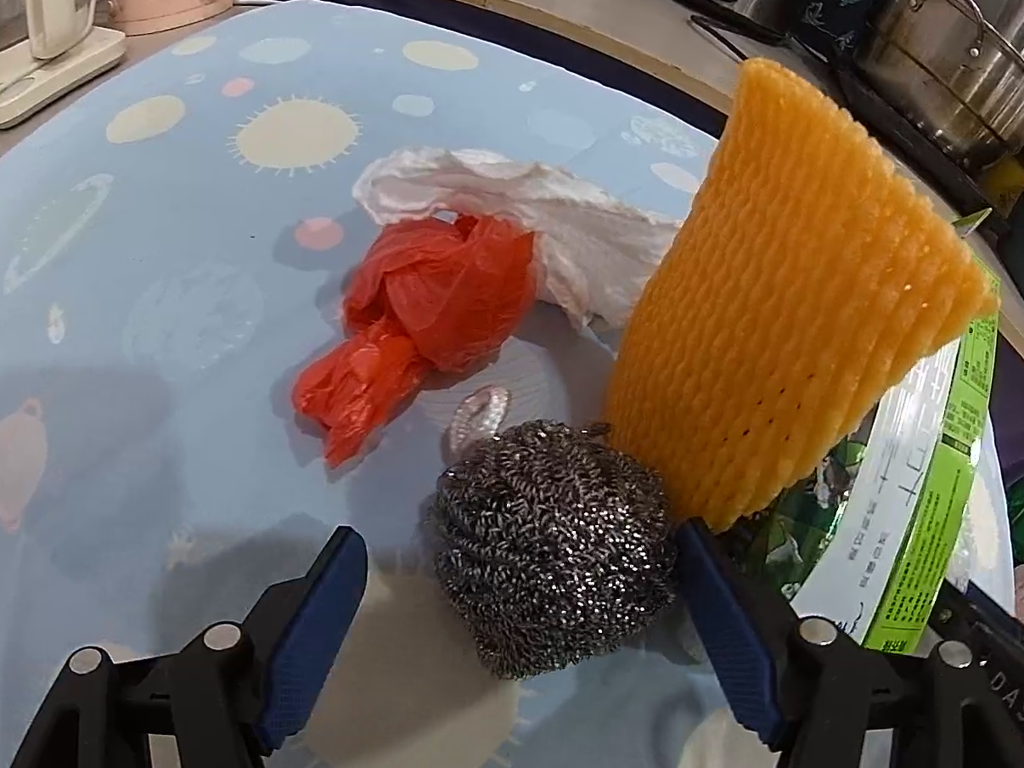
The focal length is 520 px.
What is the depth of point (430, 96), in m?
0.263
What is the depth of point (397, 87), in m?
0.261
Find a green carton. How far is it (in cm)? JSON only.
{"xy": [930, 501], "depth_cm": 11.1}
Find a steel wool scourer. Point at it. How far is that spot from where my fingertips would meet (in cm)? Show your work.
Where the fingertips would meet: at (514, 524), depth ~ 13.1 cm
Steel wool scourer: at (557, 551), depth ~ 9.7 cm
Forward = object depth - fingertip depth = 9.7 - 13.1 = -3.4 cm
Right of the fingertips ~ 0.8 cm
Down from the fingertips ~ -0.3 cm
Straight-line distance = sqrt(forward**2 + right**2 + down**2) = sqrt((-3.4)**2 + 0.8**2 + (-0.3)**2) = 3.5 cm
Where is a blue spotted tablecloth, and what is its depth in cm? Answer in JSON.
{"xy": [88, 347], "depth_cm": 13.5}
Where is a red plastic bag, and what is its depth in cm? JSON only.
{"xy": [428, 322], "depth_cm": 13.9}
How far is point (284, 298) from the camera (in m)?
0.167
